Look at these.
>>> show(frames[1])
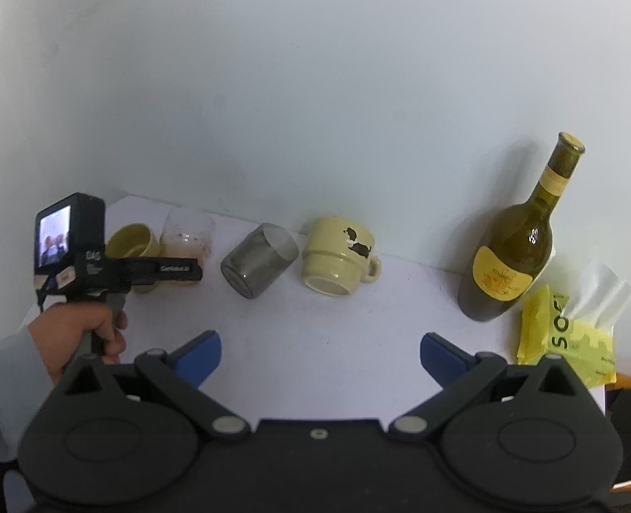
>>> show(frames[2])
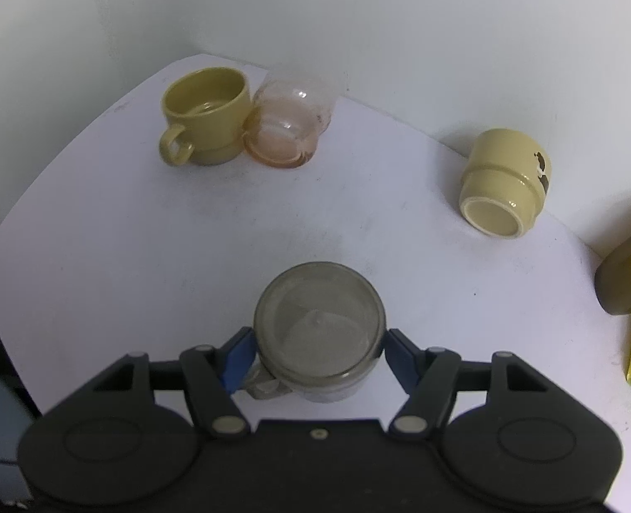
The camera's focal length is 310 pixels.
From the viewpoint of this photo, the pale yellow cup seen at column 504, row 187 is 22 centimeters away.
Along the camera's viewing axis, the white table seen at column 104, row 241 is 25 centimeters out.
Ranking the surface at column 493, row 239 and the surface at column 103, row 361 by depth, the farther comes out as the surface at column 493, row 239.
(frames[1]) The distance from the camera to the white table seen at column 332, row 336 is 37 centimeters.
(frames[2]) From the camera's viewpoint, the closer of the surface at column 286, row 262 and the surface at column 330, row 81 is the surface at column 286, row 262.
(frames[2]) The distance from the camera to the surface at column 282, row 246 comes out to 26 centimeters.
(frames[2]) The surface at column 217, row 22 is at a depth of 28 centimeters.
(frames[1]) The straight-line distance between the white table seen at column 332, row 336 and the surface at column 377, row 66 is 31 centimeters.
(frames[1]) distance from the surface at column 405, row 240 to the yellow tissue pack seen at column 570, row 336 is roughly 28 centimeters
